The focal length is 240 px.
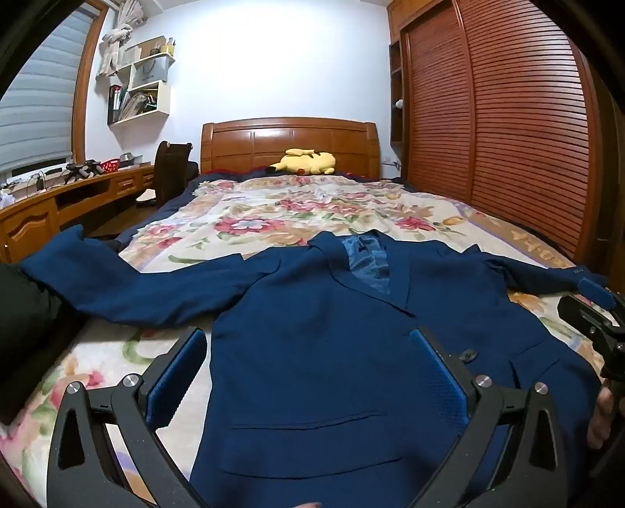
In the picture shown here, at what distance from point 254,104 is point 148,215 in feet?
3.867

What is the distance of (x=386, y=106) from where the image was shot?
1.652 meters

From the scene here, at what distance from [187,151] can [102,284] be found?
1328 mm

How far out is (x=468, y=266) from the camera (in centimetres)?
35.3

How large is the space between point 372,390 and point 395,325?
9.8cm

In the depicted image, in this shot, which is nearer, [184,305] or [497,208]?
[184,305]

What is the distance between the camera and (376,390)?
18.3 centimetres

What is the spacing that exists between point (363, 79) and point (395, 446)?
2.215m

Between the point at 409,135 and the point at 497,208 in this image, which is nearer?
the point at 497,208

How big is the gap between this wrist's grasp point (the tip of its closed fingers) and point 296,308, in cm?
15.0

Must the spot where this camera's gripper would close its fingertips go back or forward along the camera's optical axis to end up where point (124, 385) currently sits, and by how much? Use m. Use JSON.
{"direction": "back", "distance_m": 0.073}

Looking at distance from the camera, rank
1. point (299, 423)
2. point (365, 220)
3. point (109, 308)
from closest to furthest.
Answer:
point (299, 423) → point (109, 308) → point (365, 220)

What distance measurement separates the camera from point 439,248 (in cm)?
45.5

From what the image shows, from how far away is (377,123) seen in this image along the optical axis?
5.622 ft

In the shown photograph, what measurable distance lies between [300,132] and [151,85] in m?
1.277

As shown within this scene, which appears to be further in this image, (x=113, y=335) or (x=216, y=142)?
(x=216, y=142)

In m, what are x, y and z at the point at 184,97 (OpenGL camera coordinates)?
(-0.990, 1.345, -1.422)

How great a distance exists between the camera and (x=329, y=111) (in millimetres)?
1648

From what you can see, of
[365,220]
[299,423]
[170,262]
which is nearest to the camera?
[299,423]

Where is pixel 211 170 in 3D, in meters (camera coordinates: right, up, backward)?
(-0.723, 0.704, -1.624)

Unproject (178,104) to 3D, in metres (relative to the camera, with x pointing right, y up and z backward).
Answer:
(-1.041, 1.290, -1.441)

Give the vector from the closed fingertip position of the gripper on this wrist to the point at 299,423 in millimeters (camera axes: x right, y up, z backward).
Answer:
(-6, -87, -26)

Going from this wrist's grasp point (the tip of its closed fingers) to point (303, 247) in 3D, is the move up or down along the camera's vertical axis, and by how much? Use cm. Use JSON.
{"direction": "up", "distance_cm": 6.4}

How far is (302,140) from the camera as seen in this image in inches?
64.95

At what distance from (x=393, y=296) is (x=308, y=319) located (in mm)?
130

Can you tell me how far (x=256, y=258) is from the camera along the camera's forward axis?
1.271ft

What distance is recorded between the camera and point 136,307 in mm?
243
